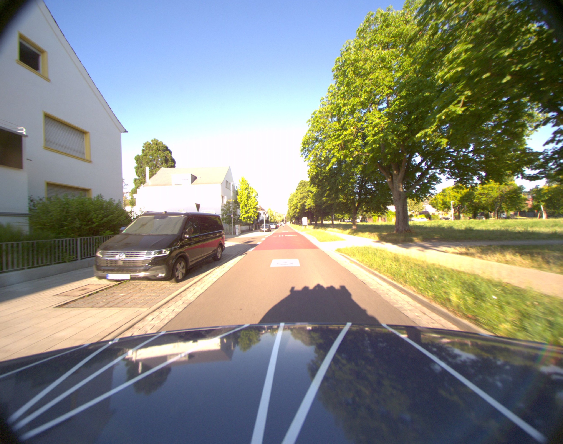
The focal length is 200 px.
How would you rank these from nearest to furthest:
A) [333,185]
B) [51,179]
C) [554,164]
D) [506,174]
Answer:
1. [554,164]
2. [51,179]
3. [506,174]
4. [333,185]

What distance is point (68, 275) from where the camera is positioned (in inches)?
248

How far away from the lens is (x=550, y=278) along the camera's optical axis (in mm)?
4950

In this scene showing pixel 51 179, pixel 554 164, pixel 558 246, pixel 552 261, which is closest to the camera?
pixel 552 261

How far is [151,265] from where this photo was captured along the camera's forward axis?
4518 millimetres

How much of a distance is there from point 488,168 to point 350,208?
11.5 meters

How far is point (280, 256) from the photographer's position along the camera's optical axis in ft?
33.4

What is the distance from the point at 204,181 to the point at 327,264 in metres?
28.5

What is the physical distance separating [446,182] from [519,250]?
9.48 metres

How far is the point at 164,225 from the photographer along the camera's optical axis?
5651 millimetres

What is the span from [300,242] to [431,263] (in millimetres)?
10189

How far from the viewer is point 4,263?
5.00 metres

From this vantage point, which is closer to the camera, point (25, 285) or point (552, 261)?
point (25, 285)

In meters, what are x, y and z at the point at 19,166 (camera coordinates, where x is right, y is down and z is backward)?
(-8.85, -1.95, -6.67)

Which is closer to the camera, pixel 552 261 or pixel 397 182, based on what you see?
pixel 552 261

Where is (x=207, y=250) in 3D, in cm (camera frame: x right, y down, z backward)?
(-263, 93, -691)

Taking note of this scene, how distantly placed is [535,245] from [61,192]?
22415mm

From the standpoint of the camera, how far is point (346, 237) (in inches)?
769

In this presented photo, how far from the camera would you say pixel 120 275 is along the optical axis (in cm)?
434

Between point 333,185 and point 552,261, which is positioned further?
point 333,185

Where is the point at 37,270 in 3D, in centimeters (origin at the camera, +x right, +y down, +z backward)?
(-698, 132, -562)

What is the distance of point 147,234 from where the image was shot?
534cm

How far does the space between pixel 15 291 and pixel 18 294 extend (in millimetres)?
486
